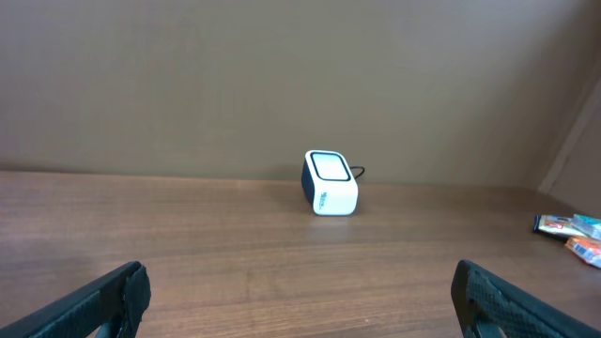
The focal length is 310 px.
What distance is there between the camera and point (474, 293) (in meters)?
0.083

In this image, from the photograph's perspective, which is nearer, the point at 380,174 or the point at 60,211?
the point at 60,211

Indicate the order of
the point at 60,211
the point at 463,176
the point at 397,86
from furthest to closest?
1. the point at 463,176
2. the point at 397,86
3. the point at 60,211

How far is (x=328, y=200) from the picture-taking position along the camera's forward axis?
561mm

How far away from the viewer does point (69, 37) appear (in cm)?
48.0

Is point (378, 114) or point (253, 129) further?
point (378, 114)

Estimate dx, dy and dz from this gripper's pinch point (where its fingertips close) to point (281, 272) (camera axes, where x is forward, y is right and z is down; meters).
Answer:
(0.320, -0.026, 0.106)

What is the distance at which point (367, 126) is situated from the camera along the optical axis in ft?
2.306

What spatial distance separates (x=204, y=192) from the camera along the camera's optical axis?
22.62 inches

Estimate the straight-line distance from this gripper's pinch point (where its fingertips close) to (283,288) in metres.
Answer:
0.317

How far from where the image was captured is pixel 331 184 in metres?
0.561

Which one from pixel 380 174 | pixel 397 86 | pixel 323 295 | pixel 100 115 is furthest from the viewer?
pixel 380 174

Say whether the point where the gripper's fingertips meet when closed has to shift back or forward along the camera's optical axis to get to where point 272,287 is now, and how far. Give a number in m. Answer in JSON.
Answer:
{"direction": "forward", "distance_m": 0.292}

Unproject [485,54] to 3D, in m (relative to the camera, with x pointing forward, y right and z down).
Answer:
(0.712, 0.436, -0.272)

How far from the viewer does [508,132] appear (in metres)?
0.837

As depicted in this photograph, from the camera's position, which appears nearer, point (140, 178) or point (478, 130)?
point (140, 178)

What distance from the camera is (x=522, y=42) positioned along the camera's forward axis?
72.7cm

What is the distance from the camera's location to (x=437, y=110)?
0.738 m

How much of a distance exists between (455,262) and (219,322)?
39.3cm

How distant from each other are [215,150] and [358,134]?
320mm

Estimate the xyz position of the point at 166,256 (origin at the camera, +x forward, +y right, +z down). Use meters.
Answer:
(0.403, -0.178, 0.115)

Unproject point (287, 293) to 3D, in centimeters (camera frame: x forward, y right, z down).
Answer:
(38.3, -1.7, 15.5)

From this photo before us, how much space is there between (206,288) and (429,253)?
36.7cm

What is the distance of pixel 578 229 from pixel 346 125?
53.4 cm

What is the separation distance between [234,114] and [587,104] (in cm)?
98.2

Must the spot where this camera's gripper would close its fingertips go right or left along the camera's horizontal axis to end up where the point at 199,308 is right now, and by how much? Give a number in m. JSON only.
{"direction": "left", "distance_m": 0.113}

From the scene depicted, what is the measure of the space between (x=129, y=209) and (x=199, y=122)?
0.674ft
